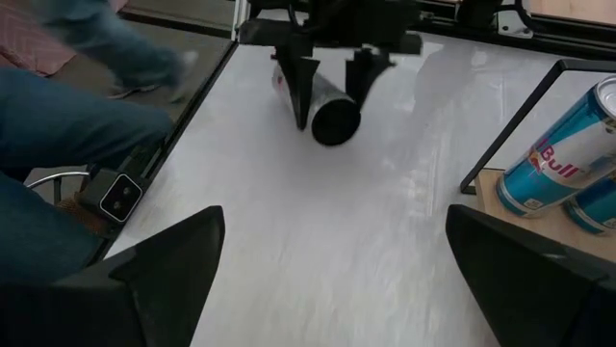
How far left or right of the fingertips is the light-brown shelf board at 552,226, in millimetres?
right 226 millimetres
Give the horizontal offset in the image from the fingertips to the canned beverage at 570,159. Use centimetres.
right 18.5 centimetres
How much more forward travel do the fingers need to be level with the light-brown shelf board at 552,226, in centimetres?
approx. 16.5 centimetres
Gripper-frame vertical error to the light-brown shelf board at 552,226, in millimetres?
down 95 millimetres
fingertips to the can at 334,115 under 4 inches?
no
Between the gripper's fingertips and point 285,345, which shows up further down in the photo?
point 285,345
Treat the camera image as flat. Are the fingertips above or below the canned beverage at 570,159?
below
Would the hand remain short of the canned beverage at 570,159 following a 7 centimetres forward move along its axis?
yes
